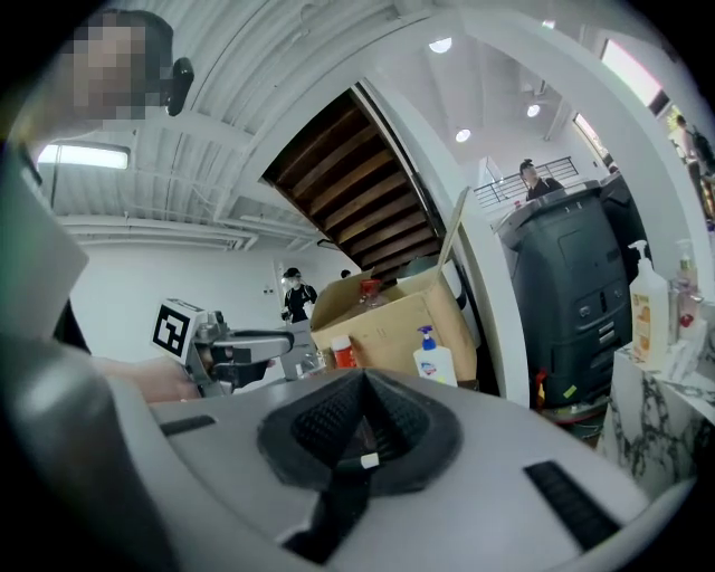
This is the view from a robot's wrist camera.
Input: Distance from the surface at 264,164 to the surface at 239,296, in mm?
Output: approximately 1846 millimetres
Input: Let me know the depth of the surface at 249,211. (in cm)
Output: approximately 201 centimetres
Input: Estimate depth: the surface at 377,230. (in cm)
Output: approximately 225 centimetres
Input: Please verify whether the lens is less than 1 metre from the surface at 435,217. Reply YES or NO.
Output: NO
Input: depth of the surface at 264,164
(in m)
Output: approximately 1.28 metres
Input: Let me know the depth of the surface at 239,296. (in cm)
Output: approximately 219 centimetres
